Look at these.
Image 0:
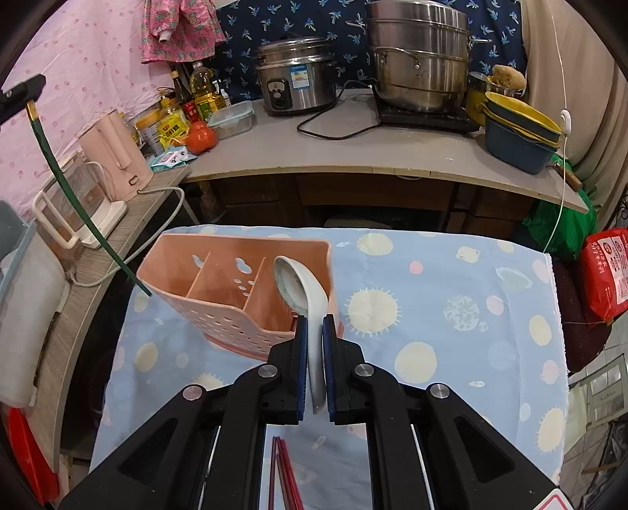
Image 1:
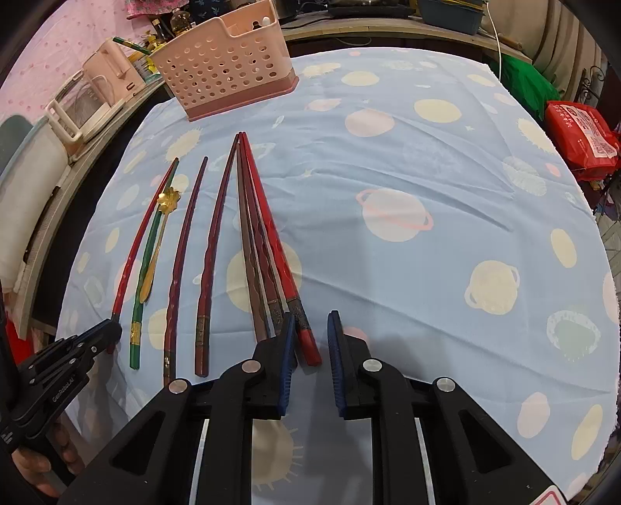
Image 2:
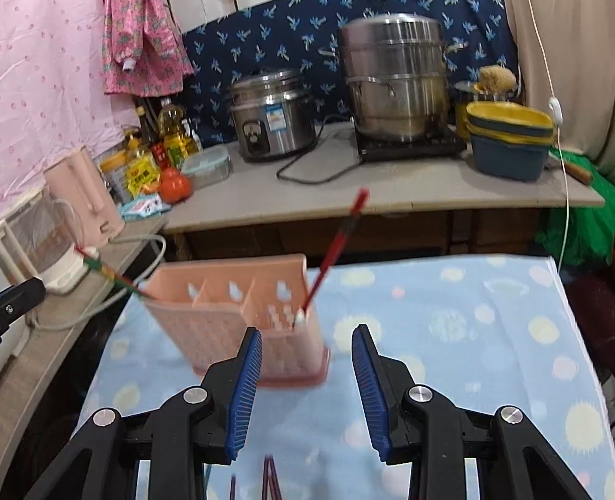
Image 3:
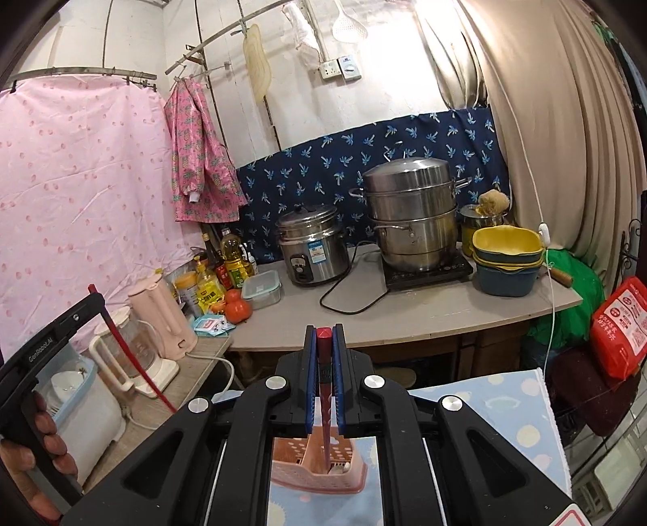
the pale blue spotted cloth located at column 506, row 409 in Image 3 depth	31.9 centimetres
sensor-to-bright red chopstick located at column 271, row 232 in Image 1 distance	16.2 centimetres
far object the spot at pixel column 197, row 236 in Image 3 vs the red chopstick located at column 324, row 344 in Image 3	The spot at pixel column 197, row 236 in Image 3
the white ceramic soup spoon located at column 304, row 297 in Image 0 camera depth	13.4 centimetres
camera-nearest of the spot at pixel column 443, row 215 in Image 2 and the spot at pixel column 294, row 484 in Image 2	The spot at pixel column 294, row 484 in Image 2
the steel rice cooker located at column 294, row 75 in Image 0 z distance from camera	54.0 centimetres
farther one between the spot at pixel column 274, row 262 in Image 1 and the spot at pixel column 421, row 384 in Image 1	The spot at pixel column 274, row 262 in Image 1
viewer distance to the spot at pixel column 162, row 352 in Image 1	14.5 centimetres
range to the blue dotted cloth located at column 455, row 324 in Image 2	36.2 centimetres
